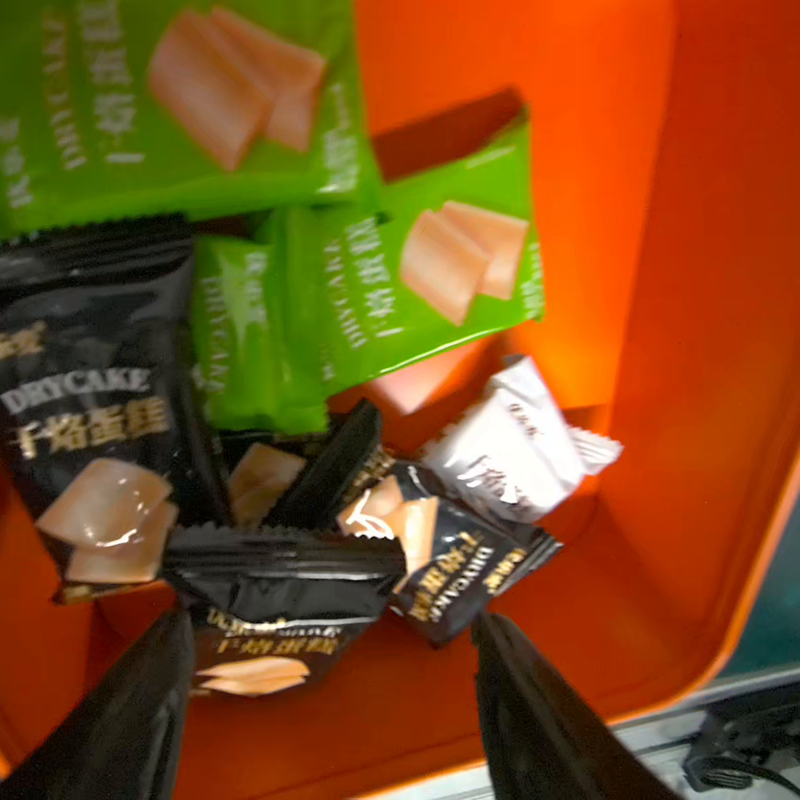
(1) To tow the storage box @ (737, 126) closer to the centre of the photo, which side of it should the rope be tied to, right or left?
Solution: Left
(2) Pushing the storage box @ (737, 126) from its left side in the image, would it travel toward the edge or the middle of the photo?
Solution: The edge
